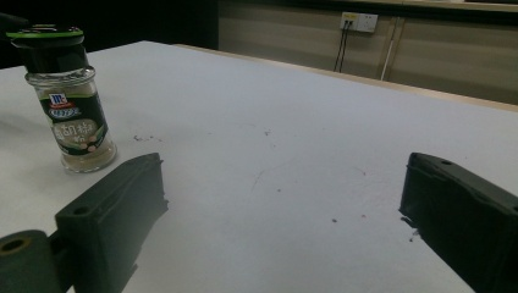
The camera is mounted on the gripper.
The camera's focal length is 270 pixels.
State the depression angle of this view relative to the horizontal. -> 33 degrees
